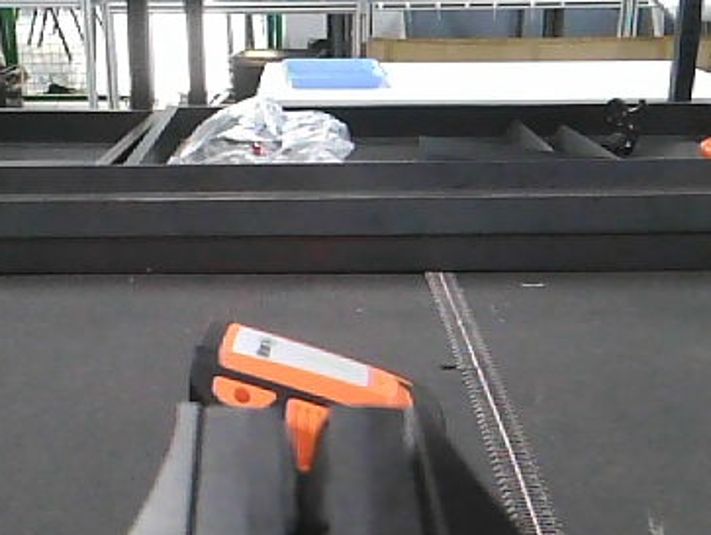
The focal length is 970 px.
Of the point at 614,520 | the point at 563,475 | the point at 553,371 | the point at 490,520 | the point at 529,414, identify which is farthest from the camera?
the point at 553,371

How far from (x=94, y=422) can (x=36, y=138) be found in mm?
1304

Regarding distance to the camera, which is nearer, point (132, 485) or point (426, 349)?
point (132, 485)

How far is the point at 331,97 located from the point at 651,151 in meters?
0.68

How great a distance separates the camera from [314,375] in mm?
379

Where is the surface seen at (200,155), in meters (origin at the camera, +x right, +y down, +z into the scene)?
(-0.267, -0.192, 1.663)

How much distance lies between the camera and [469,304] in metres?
0.90

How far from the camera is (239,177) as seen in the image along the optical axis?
3.875 feet

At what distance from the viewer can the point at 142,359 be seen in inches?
30.95

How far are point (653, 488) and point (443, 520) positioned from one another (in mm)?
570

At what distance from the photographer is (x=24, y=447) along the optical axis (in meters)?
0.66

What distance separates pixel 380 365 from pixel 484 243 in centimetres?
24.8

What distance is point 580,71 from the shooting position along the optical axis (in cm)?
248.7

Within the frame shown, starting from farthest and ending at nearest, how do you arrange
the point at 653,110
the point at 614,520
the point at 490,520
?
the point at 653,110
the point at 614,520
the point at 490,520

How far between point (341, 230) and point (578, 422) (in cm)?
34.4

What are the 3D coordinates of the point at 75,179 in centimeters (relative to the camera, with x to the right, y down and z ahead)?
(-34.5, -10.8, 117.9)

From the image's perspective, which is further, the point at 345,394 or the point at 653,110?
the point at 653,110

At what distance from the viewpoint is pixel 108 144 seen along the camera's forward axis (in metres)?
1.86

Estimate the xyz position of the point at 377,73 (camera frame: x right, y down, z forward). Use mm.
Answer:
(52, -467, 2330)

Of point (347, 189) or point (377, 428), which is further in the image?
point (347, 189)

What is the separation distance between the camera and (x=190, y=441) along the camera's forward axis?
10.3cm

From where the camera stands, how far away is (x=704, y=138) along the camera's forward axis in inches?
75.65

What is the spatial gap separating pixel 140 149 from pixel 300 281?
0.77 metres
